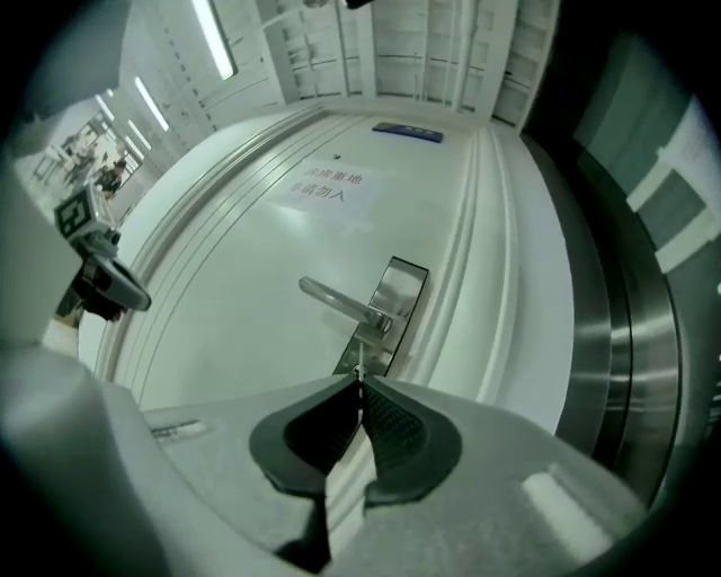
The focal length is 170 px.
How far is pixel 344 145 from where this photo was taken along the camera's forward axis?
51.4cm

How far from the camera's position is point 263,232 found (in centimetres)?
36.4

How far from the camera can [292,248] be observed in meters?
0.334

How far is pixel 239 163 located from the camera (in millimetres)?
528

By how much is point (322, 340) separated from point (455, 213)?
1.239 ft

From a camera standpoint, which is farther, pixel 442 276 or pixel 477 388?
pixel 442 276

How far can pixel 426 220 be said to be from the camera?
0.336 m

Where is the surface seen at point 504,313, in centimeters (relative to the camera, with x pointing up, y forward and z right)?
(-3.8, 19.5, 20.0)

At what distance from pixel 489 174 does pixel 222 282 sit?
72.0cm

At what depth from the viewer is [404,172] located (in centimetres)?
41.4

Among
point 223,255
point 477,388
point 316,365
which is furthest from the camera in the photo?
point 223,255

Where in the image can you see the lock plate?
(394, 292)

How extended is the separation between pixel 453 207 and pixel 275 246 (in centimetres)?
41.2

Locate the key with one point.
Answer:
(361, 371)

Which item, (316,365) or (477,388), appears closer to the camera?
(477,388)

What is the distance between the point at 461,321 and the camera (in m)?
0.213

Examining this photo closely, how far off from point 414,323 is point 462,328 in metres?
0.072

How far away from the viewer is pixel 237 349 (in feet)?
0.845

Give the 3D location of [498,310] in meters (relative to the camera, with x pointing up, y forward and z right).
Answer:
(-0.033, 0.200, 0.193)
